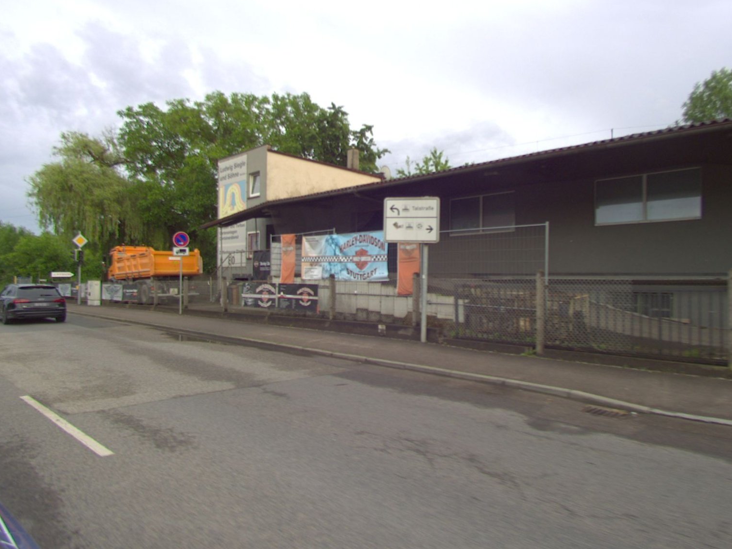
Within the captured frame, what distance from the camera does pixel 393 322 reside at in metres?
13.2

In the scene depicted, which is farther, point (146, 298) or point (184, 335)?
point (146, 298)

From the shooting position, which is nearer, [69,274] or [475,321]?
[475,321]

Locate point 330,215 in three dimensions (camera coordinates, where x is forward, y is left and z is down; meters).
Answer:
(21.58, 1.58, -2.58)

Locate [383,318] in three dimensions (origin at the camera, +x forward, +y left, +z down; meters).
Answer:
(13.52, -0.50, 1.21)

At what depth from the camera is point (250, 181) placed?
2658 cm

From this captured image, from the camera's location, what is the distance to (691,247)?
11.8 meters

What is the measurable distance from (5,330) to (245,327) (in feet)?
27.0

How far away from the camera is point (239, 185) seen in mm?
27013

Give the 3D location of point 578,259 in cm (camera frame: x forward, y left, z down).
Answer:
(1377, -614, -43)

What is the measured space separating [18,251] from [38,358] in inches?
1908

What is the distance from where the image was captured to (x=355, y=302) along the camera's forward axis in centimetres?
1438

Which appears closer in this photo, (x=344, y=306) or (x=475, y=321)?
(x=475, y=321)

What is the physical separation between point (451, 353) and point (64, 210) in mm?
31657

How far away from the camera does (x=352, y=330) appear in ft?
41.9

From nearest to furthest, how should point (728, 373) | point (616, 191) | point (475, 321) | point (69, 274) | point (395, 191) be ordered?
point (728, 373) < point (475, 321) < point (616, 191) < point (395, 191) < point (69, 274)

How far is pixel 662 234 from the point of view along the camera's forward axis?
12.3 m

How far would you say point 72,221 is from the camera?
35374 mm

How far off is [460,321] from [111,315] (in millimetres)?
17301

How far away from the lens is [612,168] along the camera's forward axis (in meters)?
13.1

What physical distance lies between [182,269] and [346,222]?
10.4 metres

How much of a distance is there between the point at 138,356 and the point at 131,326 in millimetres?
8478

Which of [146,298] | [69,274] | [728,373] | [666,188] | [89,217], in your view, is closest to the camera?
[728,373]
